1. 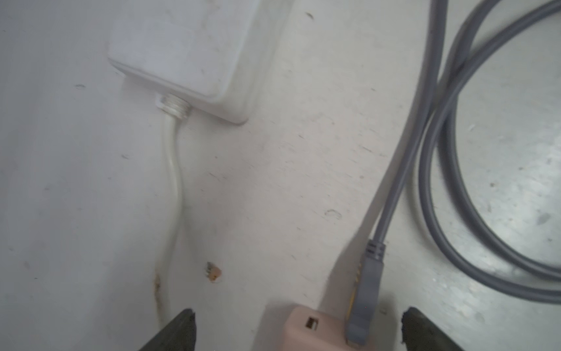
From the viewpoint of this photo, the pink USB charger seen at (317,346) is 9 centimeters away.
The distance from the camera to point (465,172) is 10 centimeters.
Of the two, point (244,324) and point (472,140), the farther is point (244,324).
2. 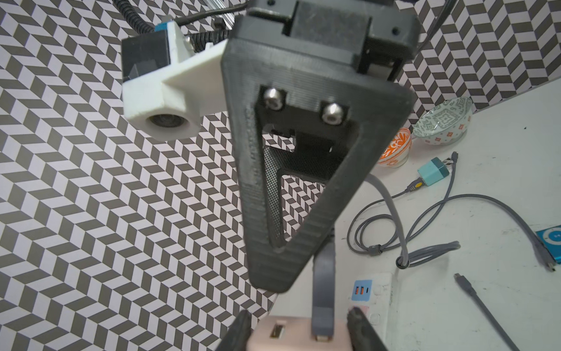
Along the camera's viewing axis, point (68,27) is 48 centimeters out.
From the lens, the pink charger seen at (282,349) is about 8 centimeters away.
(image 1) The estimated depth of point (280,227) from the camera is 12 centimeters.
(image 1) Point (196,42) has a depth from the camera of 11 centimeters.
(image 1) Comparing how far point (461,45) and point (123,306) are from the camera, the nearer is point (461,45).
